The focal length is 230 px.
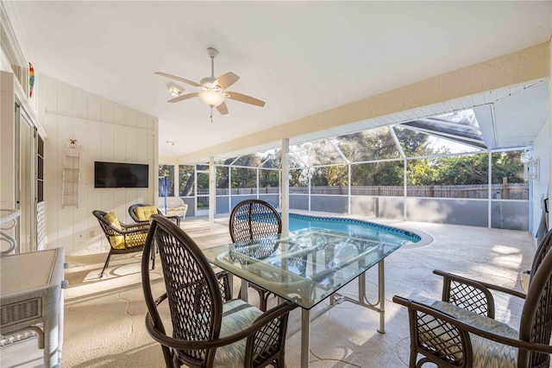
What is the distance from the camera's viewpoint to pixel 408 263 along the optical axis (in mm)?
3418

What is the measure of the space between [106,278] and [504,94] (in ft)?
17.1

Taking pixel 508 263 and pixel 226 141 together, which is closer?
pixel 508 263

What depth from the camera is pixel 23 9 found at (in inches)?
99.9

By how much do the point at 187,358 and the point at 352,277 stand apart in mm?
994

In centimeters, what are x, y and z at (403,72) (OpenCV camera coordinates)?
(148, -130, 269)

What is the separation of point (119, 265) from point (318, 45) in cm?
407

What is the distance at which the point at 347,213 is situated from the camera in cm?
871

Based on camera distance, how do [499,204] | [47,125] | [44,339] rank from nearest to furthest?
[44,339], [47,125], [499,204]

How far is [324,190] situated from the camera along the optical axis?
9.41 m

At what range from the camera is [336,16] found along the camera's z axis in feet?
6.81

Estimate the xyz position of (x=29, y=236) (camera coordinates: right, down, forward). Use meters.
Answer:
(-3.02, 0.64, 2.84)

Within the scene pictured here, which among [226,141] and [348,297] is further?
[226,141]

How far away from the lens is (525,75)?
2174mm

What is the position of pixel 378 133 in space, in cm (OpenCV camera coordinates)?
(318, -157, 720)

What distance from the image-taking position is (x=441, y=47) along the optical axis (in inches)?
88.6

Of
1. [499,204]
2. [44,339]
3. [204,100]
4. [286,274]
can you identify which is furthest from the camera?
[499,204]

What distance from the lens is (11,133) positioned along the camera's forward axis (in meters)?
1.70

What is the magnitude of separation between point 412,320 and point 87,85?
5.52m

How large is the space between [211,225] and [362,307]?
5.21m

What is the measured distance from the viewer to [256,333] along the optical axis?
3.10ft

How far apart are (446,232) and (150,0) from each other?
6907 millimetres

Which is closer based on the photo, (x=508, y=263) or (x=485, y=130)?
(x=508, y=263)
